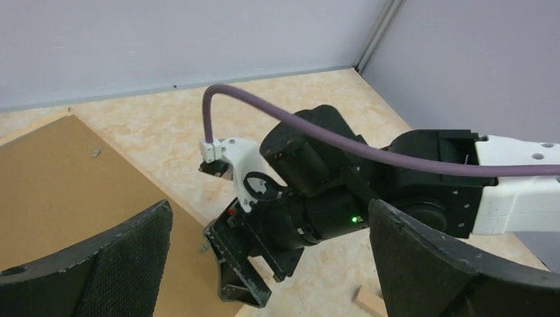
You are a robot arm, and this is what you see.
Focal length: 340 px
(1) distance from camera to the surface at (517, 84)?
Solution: approximately 69.3 cm
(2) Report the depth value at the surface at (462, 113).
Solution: approximately 79.6 cm
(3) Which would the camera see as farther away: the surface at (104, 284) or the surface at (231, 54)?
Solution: the surface at (231, 54)
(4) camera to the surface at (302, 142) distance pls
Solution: approximately 25.7 cm
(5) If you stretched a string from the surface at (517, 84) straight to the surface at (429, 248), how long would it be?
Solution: approximately 76.6 cm
